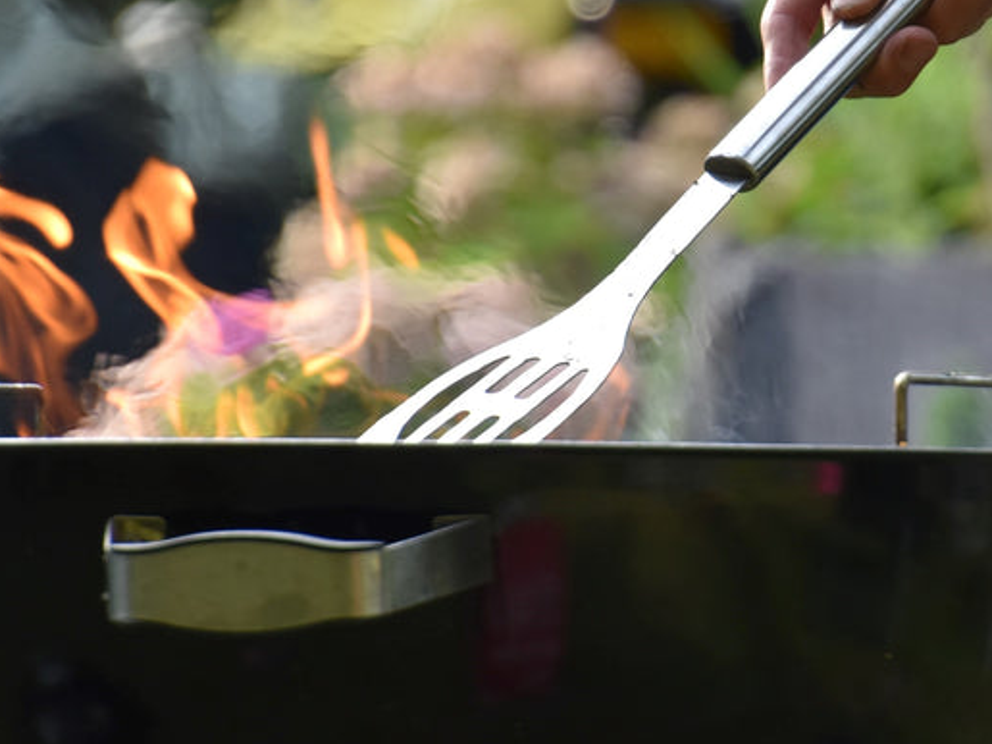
Along its longest axis, the grill handle @ (282, 573) measures 0.15 metres.
The scene depth at the grill handle @ (282, 573) is 1.30 metres.
